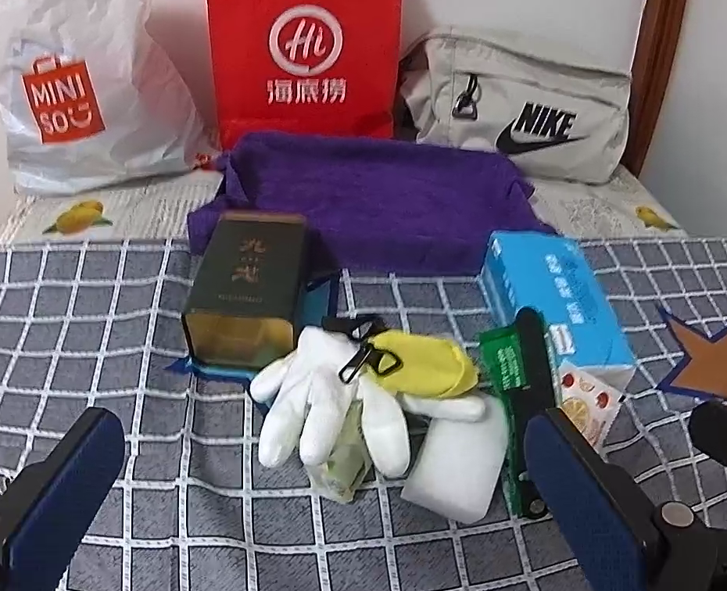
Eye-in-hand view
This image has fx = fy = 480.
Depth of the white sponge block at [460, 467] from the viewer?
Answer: 0.276 metres
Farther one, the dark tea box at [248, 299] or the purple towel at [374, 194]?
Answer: the purple towel
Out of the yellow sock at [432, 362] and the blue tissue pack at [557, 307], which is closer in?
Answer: the yellow sock
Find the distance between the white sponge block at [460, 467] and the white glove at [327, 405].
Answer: 0.093 metres
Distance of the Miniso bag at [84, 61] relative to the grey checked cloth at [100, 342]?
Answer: 0.286 metres
